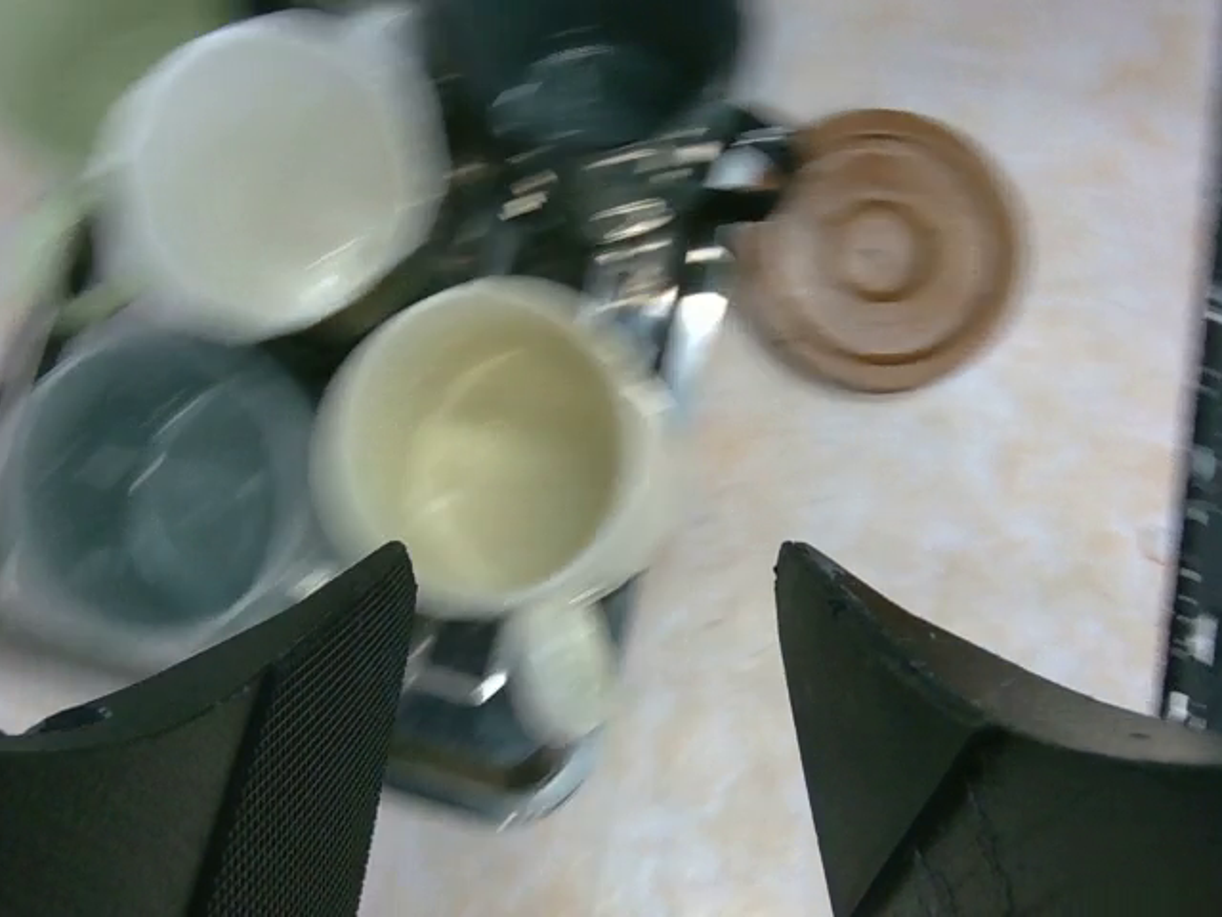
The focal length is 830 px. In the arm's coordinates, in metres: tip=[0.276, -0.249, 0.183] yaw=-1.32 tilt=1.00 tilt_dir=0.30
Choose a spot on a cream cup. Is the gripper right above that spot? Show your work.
Cream cup: pixel (482, 436)
Where the gripper would land: (611, 565)
Error right in the image ~ -0.053 m
Error up in the image ~ 0.050 m
Image right, in the arm's axes = (cos(yaw), sin(yaw)) = (cos(-1.32), sin(-1.32)) = (0.248, -0.969)
Image up, in the arm's axes = (-sin(yaw), cos(yaw)) = (0.969, 0.248)
Move = error right * image right + error up * image up = -0.053 * (0.248, -0.969) + 0.050 * (0.969, 0.248) = (0.035, 0.064) m
Goal = tip + move = (0.276, -0.249) + (0.035, 0.064) = (0.311, -0.185) m
Distance to move = sqrt(0.035**2 + 0.064**2) = 0.073 m
Lined up (within 0.02 m)? 0.073 >= 0.02, so no
